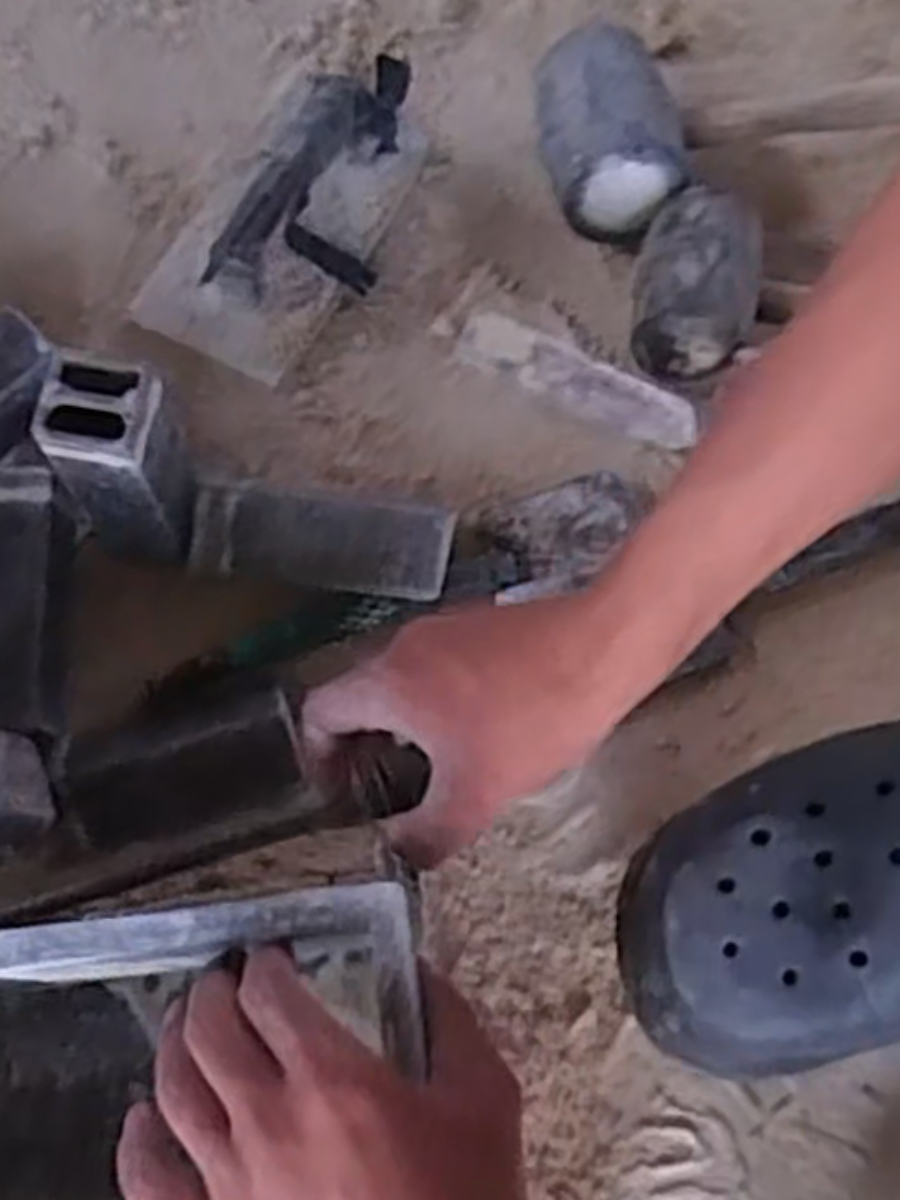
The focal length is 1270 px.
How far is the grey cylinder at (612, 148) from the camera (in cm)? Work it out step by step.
Endpoints: (562, 35), (641, 238)
Actual span ≈ 11.3 cm
Apparent span = √((641 - 562)² + (238 - 35)²) = 218 px
Distance from the camera = focal length · actual span / apparent span = 1270 · 11.3 / 218 = 65.8 cm
